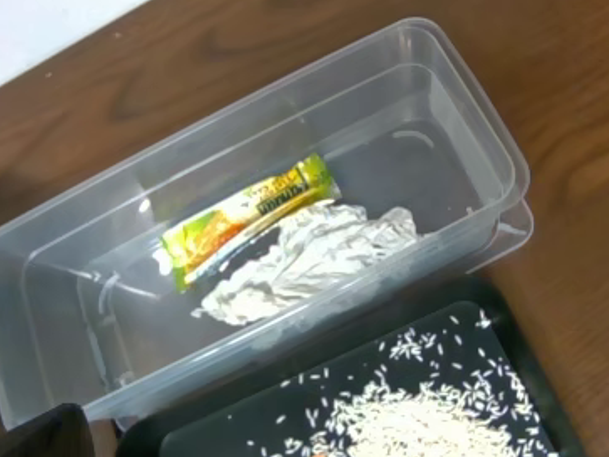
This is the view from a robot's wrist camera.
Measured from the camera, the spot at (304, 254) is 38 cm away.
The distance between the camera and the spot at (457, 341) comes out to 35 cm.
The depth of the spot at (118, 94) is 49 cm.
